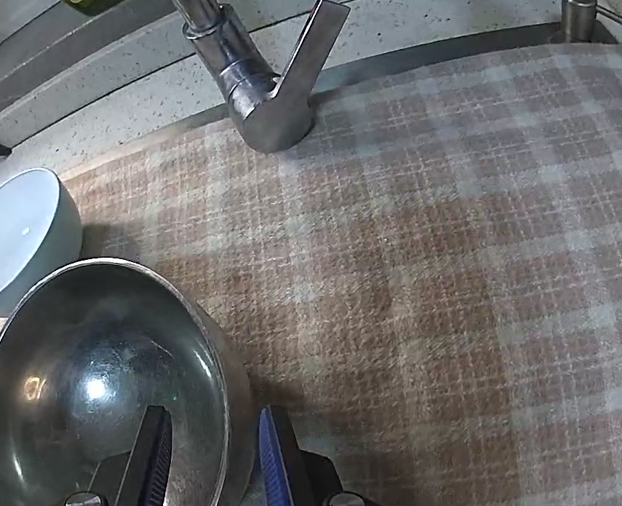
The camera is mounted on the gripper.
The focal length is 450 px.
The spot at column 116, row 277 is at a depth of 7.2 inches.
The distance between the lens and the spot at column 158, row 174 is 11.8 inches.
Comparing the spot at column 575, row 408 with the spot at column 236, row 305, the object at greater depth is the spot at column 236, row 305.
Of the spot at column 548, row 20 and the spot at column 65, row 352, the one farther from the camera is the spot at column 548, row 20.
